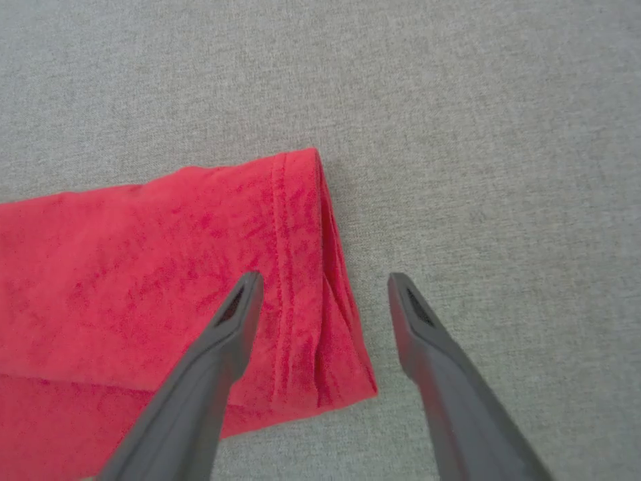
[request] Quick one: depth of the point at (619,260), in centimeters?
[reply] 13.0 centimeters
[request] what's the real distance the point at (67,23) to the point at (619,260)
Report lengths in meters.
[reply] 0.340 meters
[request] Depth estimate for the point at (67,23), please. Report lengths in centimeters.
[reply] 21.3 centimeters
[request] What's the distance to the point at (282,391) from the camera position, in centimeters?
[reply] 12.9 centimeters
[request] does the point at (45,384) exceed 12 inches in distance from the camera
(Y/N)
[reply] N
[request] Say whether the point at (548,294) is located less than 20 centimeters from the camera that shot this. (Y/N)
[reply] Y
